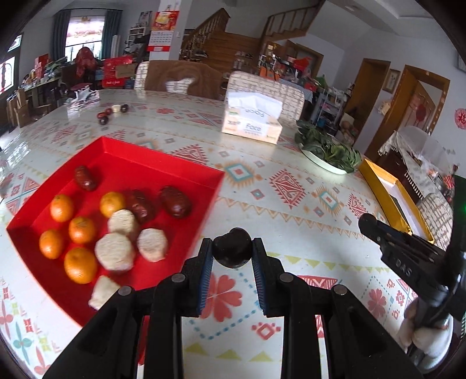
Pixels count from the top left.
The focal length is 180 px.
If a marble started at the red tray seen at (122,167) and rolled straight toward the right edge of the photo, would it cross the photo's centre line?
Yes

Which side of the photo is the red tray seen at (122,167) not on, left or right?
Right

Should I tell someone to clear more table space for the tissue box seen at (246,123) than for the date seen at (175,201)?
Yes

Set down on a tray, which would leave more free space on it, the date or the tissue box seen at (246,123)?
The date

